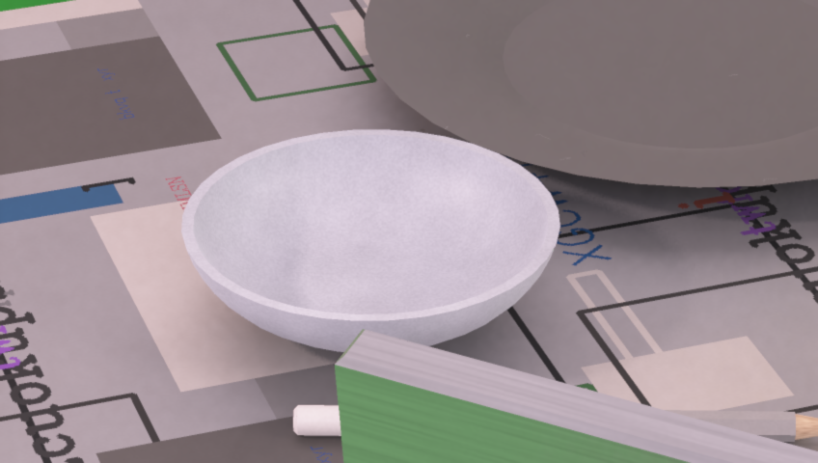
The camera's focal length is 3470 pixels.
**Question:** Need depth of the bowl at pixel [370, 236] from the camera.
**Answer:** 91.7 cm

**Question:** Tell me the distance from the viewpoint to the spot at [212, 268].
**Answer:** 86.5 cm

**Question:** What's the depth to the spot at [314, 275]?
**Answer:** 90.1 cm

